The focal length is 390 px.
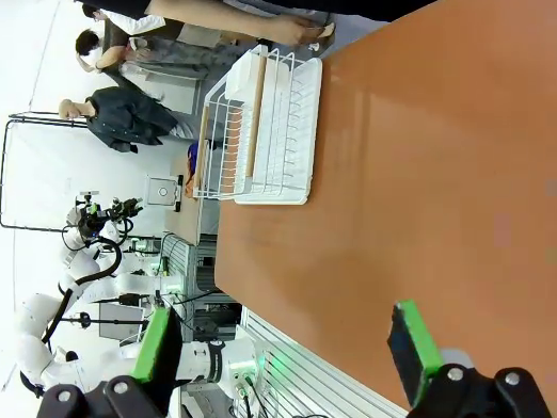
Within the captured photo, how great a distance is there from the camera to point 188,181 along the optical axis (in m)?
2.46

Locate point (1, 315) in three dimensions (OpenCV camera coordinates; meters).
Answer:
(-2.831, 1.052, 3.133)

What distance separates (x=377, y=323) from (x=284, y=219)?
1.281ft

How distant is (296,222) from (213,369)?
0.55 metres

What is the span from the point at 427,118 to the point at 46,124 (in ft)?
11.44

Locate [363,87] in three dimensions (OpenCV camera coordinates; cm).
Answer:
(15.1, -21.8, 66.4)

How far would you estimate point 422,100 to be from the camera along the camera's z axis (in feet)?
1.73

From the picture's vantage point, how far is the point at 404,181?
21.59 inches

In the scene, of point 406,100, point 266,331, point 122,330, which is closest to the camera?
point 406,100

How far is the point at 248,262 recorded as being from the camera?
1.06 metres

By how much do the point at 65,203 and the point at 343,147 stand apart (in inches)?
126.25

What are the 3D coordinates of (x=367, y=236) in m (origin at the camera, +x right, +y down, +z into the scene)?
(0.144, 0.044, 0.616)

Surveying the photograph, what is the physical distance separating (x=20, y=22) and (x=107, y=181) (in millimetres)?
2330

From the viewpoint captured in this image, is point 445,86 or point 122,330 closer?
point 445,86

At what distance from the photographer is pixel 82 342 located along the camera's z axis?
3291 mm

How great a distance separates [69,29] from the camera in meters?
3.65

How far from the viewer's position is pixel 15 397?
2.89 metres

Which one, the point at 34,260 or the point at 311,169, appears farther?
the point at 34,260

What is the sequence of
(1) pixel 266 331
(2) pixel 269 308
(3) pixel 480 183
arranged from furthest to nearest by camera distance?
(1) pixel 266 331
(2) pixel 269 308
(3) pixel 480 183

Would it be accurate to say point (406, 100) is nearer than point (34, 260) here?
Yes

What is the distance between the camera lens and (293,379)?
0.93 meters

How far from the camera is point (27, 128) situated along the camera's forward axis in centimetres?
296.7

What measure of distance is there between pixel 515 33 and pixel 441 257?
12.02 inches
